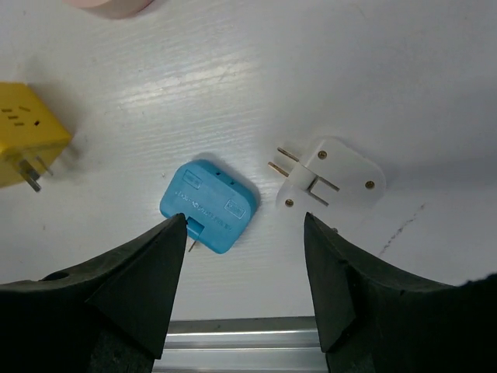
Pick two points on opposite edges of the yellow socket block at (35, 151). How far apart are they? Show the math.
Actual span: about 7.6 cm
Edge pixels: (35, 95), (35, 189)
Span in pixels = 189 - 95 = 94 px
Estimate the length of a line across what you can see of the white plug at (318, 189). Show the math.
Actual span: about 6.0 cm
Edge pixels: (299, 220), (346, 147)
Span in pixels = sqrt((346 - 299)^2 + (220 - 147)^2) = 87 px
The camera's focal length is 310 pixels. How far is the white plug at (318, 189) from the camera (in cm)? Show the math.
Depth = focal length * actual span / span in pixels = 310 * 6.0 / 87 = 21.4 cm
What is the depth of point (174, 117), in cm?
22.9
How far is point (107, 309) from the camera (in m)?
0.072
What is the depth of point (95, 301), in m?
0.067
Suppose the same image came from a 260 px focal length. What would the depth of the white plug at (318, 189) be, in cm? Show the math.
Depth = focal length * actual span / span in pixels = 260 * 6.0 / 87 = 17.9 cm
